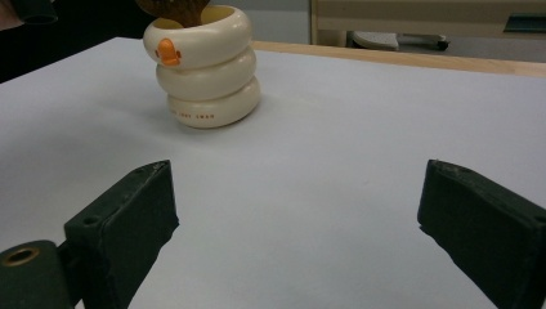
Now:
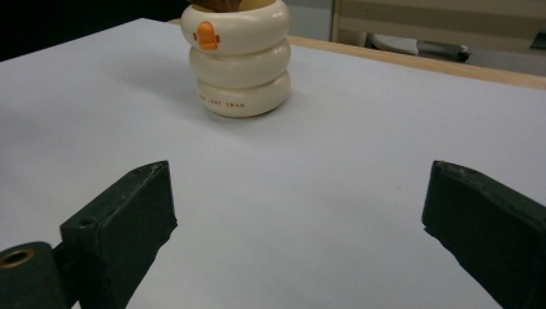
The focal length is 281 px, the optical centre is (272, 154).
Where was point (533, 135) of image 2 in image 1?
[496, 119]
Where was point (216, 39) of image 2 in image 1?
[178, 54]
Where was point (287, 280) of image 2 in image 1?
[258, 284]
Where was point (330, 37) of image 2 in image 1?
[310, 39]
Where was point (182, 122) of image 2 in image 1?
[156, 138]
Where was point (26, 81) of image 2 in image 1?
[0, 111]
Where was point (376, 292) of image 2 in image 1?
[344, 288]
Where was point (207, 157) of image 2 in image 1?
[181, 170]
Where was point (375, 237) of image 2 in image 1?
[344, 234]
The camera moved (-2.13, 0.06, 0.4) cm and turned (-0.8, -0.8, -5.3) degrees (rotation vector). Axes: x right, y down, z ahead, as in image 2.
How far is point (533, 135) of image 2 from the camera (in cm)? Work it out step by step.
In image 1: (496, 119)
Lens distortion: small
With the camera's turn undone = (496, 119) rotated by (0.8, 0.8, 5.3) degrees = (505, 136)
Shift in x = 505 - 533 = -28 px
Pixels from centre = 505 - 272 = 233 px
Depth = (focal length × move right - pixels from centre × move ahead) / shift = (281 × (-2.13) - 233 × 0.4) / (-28) = (-598.53 - 93.2) / (-28) = -691.73 / (-28) = 24.7 cm
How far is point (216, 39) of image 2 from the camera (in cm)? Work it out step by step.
In image 1: (178, 54)
Lens distortion: small
With the camera's turn undone = (178, 54) rotated by (0.8, 0.8, 5.3) degrees = (192, 42)
Shift in x = 192 - 216 = -24 px
Pixels from centre = 192 - 272 = -80 px
Depth = (focal length × move right - pixels from centre × move ahead) / shift = (281 × (-2.13) - (-80) × 0.4) / (-24) = (-598.53 - (-32)) / (-24) = -566.53 / (-24) = 23.6 cm
